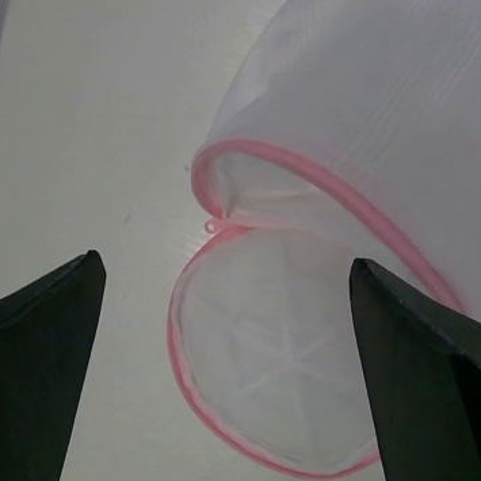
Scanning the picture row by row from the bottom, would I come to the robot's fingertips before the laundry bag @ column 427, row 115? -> yes
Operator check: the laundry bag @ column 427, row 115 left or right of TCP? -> right
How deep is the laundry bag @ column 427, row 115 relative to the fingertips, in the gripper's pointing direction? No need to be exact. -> 14 cm
